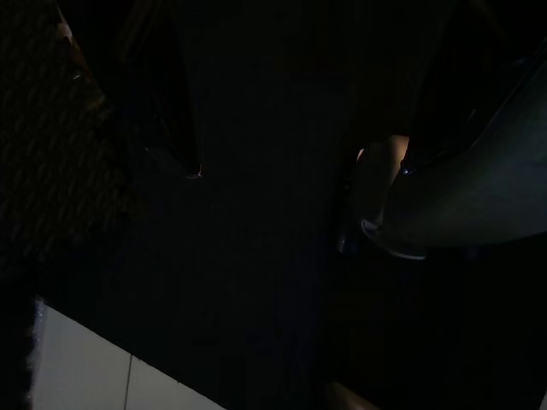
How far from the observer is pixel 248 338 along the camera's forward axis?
60.0 centimetres

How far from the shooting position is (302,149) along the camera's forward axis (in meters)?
0.65

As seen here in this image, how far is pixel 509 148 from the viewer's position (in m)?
0.08

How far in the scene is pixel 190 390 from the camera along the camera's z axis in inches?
23.26

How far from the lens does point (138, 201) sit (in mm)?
644

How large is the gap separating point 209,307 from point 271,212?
20.7 centimetres

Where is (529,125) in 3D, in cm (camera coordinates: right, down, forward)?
(5.9, -2.0, 7.7)

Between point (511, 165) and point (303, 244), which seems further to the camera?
point (303, 244)

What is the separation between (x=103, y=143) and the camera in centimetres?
64.1

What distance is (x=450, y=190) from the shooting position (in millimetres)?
114

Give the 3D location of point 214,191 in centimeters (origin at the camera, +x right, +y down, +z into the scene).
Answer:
(-11.3, -3.7, 64.3)

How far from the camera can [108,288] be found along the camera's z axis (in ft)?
2.02

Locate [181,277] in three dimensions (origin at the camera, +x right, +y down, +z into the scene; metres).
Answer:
(-0.171, 0.121, 0.623)

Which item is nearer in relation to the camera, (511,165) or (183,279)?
(511,165)

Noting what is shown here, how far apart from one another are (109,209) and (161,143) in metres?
0.62

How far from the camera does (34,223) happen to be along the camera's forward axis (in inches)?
19.62

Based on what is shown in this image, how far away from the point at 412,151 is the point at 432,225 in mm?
39

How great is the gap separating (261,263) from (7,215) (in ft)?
1.28

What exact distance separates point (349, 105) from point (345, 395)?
0.52 meters

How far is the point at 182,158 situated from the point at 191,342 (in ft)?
1.90
